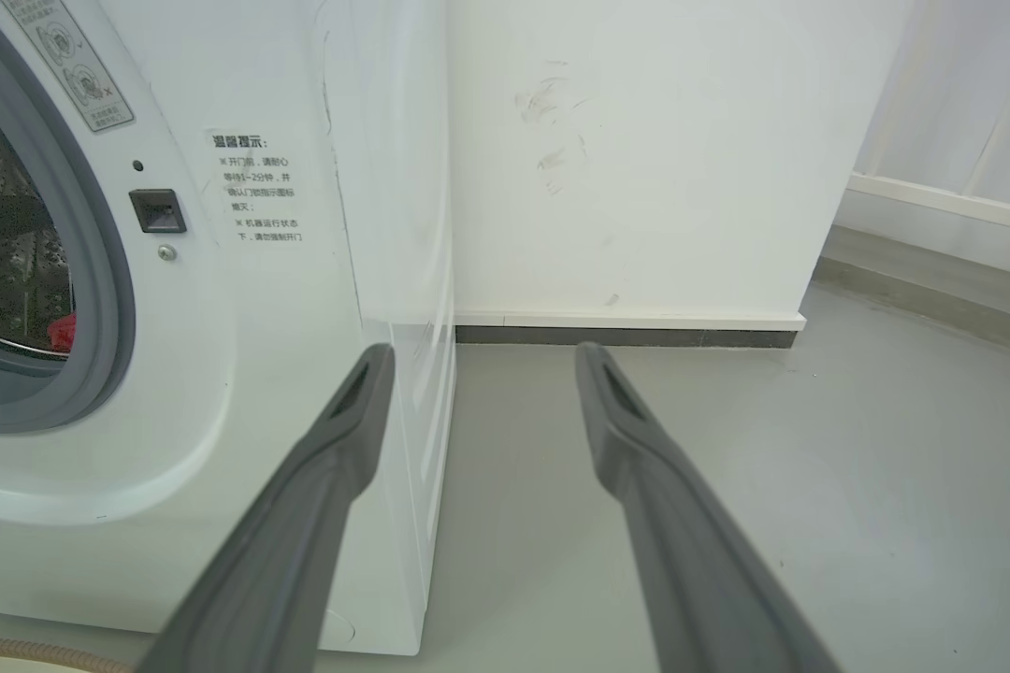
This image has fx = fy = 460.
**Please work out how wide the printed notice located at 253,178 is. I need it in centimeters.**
3.7 centimeters.

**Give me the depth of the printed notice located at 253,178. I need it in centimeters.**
19.6 centimeters.

